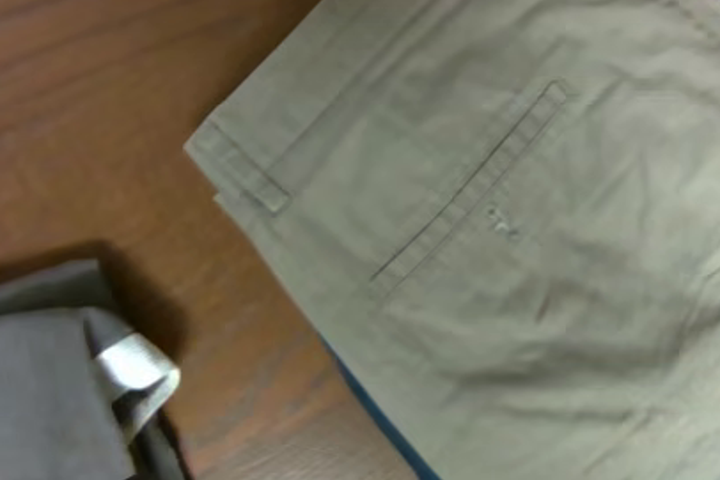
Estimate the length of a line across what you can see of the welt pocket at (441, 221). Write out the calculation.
Actual size ≈ 13.4 cm
Edges: (376, 293), (562, 90)
Apparent size = √((562 - 376)² + (293 - 90)²) = 275 px
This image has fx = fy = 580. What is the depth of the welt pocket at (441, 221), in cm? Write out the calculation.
Depth = focal length · actual size / apparent size = 580 · 13.4 / 275 = 28.3 cm
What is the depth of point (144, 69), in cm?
28.0
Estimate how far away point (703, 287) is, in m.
0.29
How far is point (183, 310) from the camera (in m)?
0.29
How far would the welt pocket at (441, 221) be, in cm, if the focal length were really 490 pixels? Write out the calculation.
Depth = focal length · actual size / apparent size = 490 · 13.4 / 275 = 23.9 cm
